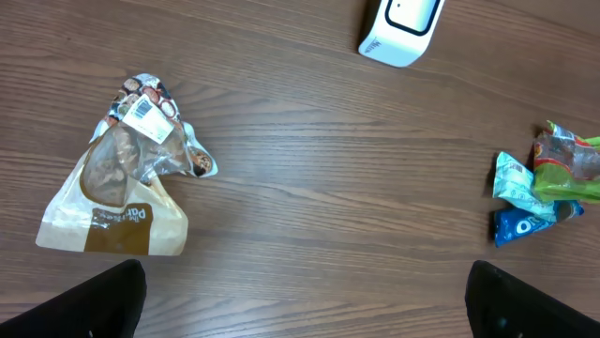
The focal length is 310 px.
Would the gripper still be short of the white scanner at (400, 22) after advancing 0.6 m in the direction it points? True or false? -> false
Suppose you drive the end effector forward by 0.087 m. Would you still come up short of the packet at (113, 212)? True or false? -> true
Is the packet at (113, 212) positioned to the left or right of the gripper in this frame? -> left
hmm, the white scanner at (400, 22)... left of my hand or right? -> right
